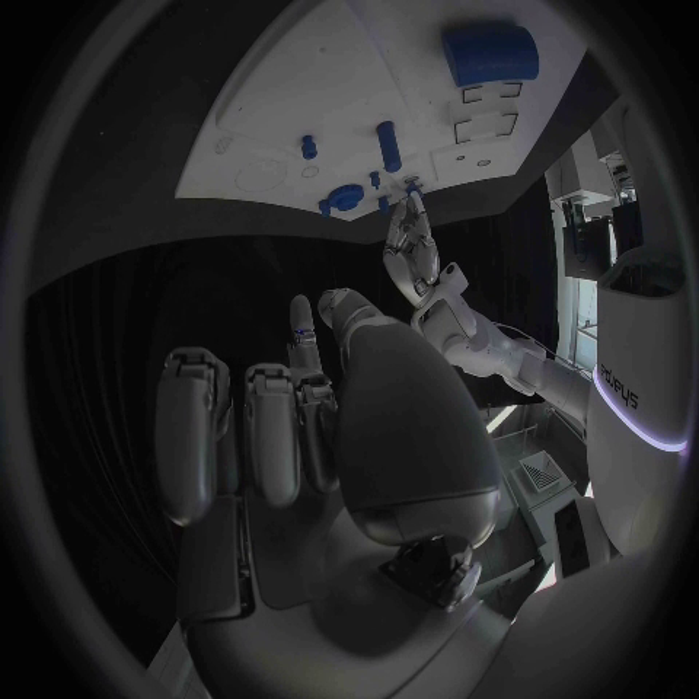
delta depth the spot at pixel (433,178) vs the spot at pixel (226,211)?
3.6 cm.
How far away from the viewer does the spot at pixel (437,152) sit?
19.4 cm.
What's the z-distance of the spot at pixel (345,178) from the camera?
24.8 cm.
